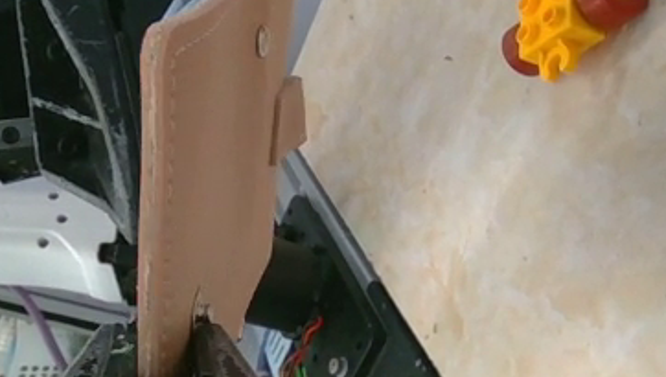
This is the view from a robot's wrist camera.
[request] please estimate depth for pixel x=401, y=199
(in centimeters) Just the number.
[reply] 50.7
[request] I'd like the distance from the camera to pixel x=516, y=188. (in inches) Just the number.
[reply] 16.2
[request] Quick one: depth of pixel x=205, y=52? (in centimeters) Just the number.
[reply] 12.5
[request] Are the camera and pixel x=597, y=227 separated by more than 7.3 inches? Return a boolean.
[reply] True
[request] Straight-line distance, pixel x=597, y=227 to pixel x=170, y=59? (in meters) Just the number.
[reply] 0.281
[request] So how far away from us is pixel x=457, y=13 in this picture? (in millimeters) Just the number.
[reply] 508
